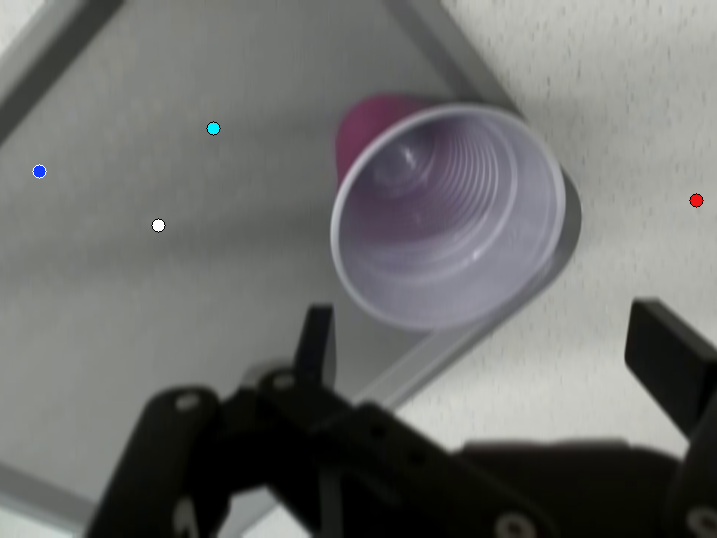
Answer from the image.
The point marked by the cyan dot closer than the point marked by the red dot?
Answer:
Yep
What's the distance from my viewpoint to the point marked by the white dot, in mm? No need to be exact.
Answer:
310 millimetres
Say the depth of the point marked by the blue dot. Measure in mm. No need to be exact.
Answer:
286 millimetres
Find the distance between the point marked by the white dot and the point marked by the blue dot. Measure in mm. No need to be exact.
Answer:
63 millimetres
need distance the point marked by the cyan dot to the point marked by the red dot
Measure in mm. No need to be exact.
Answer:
320 millimetres
